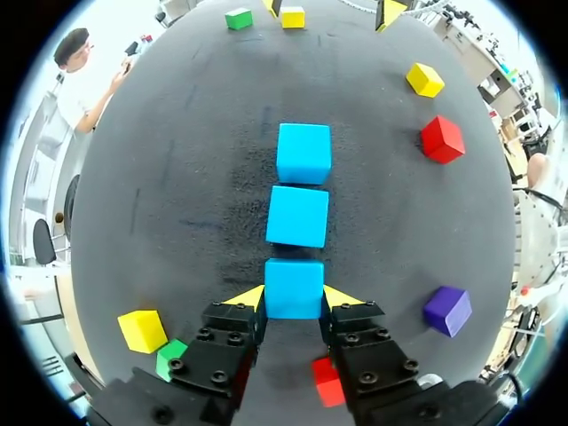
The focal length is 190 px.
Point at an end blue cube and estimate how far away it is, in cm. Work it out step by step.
Location: (293, 287)
Edge pixels: (264, 288), (323, 288)
Size in pixels = 323 - 264 = 59 px
Real size ≈ 2.9 cm
Distance = focal length × real size / size in pixels = 190 × 2.9 / 59 = 9.3 cm
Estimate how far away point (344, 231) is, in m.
0.12
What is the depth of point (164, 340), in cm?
10.6
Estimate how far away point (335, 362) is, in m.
0.06
